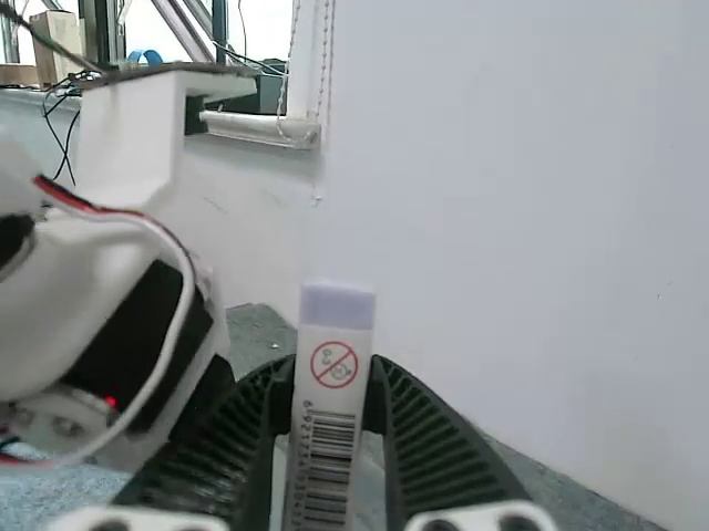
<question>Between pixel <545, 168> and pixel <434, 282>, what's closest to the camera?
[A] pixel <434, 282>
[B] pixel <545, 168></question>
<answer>B</answer>
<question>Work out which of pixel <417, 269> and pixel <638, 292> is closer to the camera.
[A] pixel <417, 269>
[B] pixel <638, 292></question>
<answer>B</answer>
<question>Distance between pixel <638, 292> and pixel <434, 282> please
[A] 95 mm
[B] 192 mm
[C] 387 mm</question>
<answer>B</answer>
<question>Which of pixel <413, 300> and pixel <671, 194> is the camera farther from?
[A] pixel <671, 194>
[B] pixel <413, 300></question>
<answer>B</answer>
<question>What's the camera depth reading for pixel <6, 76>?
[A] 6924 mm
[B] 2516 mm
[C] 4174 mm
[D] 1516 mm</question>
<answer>D</answer>
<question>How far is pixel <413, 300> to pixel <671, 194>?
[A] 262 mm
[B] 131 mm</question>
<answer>A</answer>
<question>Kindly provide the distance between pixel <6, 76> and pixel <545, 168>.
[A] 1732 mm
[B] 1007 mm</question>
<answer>A</answer>
